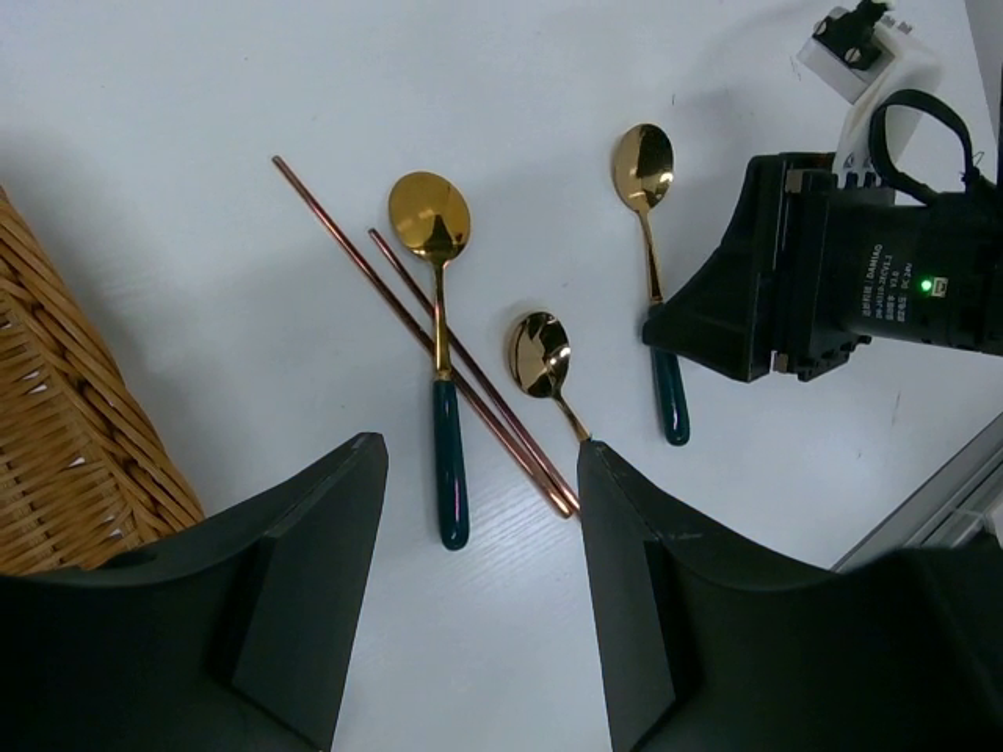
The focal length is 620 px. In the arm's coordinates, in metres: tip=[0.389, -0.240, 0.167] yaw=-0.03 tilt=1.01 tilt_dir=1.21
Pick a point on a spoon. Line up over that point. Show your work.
Spoon: at (430, 215)
Where the gripper would land: (340, 431)
Gap right in the image ≈ 0.038 m
Gap up in the image ≈ 0.104 m
Image right, in the arm's axes = (cos(yaw), sin(yaw)) = (cos(-0.03), sin(-0.03)) = (1.000, -0.030)
Image up, in the arm's axes = (-sin(yaw), cos(yaw)) = (0.030, 1.000)
Move = gap right × image right + gap up × image up = 0.038 × (1.000, -0.030) + 0.104 × (0.030, 1.000) = (0.041, 0.103) m
New position = tip + move = (0.389, -0.240) + (0.041, 0.103) = (0.430, -0.137) m
Length of the move = √(0.041² + 0.103²) = 0.111 m
Lined up before moving (within 0.02 m)? 0.111 ≥ 0.02, so no
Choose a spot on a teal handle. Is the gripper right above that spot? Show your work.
Teal handle: at (450, 473)
Where the gripper would land: (340, 431)
Gap right in the image ≈ 0.051 m
Gap up in the image ≈ -0.020 m
Image right, in the arm's axes = (cos(yaw), sin(yaw)) = (cos(-0.03), sin(-0.03)) = (1.000, -0.030)
Image up, in the arm's axes = (-sin(yaw), cos(yaw)) = (0.030, 1.000)
Move = gap right × image right + gap up × image up = 0.051 × (1.000, -0.030) + (-0.020) × (0.030, 1.000) = (0.050, -0.022) m
New position = tip + move = (0.389, -0.240) + (0.050, -0.022) = (0.439, -0.262) m
Length of the move = √(0.050² + (-0.022)²) = 0.055 m
Lined up (within 0.02 m)? 0.055 ≥ 0.02, so no
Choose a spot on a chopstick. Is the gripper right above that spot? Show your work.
Chopstick: at (530, 462)
Where the gripper would land: (340, 431)
Gap right in the image ≈ 0.100 m
Gap up in the image ≈ -0.018 m
Image right, in the arm's axes = (cos(yaw), sin(yaw)) = (cos(-0.03), sin(-0.03)) = (1.000, -0.030)
Image up, in the arm's axes = (-sin(yaw), cos(yaw)) = (0.030, 1.000)
Move = gap right × image right + gap up × image up = 0.100 × (1.000, -0.030) + (-0.018) × (0.030, 1.000) = (0.099, -0.021) m
New position = tip + move = (0.389, -0.240) + (0.099, -0.021) = (0.488, -0.261) m
Length of the move = √(0.099² + (-0.021)²) = 0.101 m
Lined up (within 0.02 m)? 0.101 ≥ 0.02, so no
